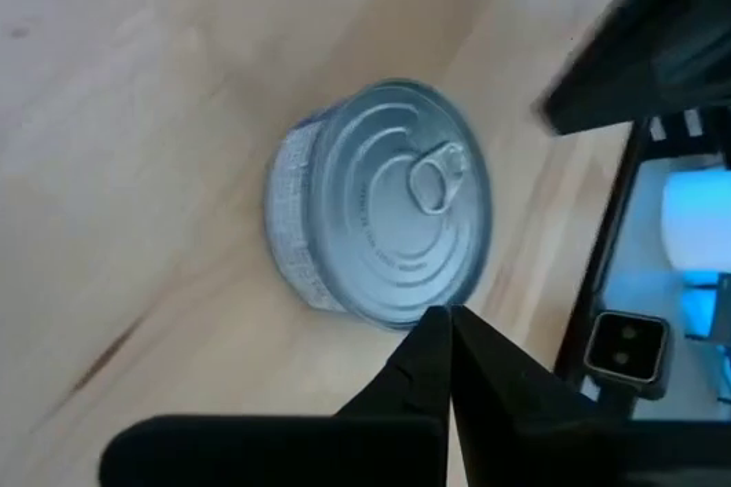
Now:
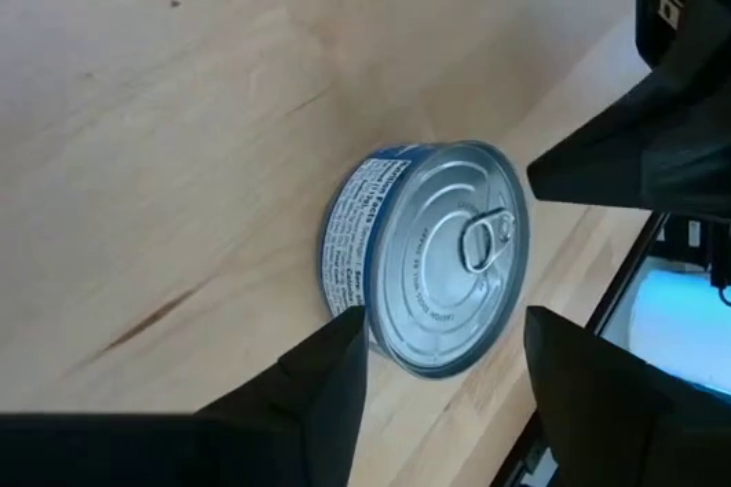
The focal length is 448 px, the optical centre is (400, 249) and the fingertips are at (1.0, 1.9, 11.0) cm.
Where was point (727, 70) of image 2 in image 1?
out of view
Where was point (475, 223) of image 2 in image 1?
[419, 164]
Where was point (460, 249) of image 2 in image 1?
[411, 195]
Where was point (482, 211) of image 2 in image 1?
[424, 150]
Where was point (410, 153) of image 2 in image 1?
[327, 112]
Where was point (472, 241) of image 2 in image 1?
[422, 183]
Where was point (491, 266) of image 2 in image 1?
[453, 202]
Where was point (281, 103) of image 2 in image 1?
[179, 105]
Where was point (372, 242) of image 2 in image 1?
[308, 214]
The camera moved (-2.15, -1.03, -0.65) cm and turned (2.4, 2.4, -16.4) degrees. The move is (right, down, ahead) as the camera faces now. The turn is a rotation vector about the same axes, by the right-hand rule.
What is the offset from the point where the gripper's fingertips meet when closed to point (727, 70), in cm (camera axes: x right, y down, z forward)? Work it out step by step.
Same point in image 1: out of view, so can't triangulate
Estimated depth ≈ 15.2 cm
Right of the camera ≈ 11.3 cm
Down from the camera ≈ -6.2 cm
From the fingertips = (right, down, depth) - fingertips = (11.3, -6.2, 15.2) - (1.0, 1.9, 11.0) = (10.3, -8.1, 4.2) cm
Between the fingers? no
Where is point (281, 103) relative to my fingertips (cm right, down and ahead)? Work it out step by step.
Same point in image 1: (179, 105)
Lens distortion: small
Corrected for the turn = (179, 105) rotated by (-2.4, -2.4, 16.4) degrees = (207, 64)
Disparity in x = 207 - 281 = -74 px
Pixels from centre = 207 - 400 = -193 px
Depth = (focal length · move right - pixels from centre · move ahead) / disparity = (448 · (-2.15) - (-193) · (-0.65)) / (-74) = (-963.2 - 125.45) / (-74) = -1088.65 / (-74) = 14.7 cm
Right of the camera = (x - centre x) · depth / focal length = (281 - 400) · 14.7 / 448 = -3.9 cm
Down from the camera = (y - centre y) · depth / focal length = (103 - 249) · 14.7 / 448 = -4.8 cm
From the fingertips = (right, down, depth) - fingertips = (-3.9, -4.8, 14.7) - (1.0, 1.9, 11.0) = (-4.9, -6.7, 3.7) cm
Between the fingers? no
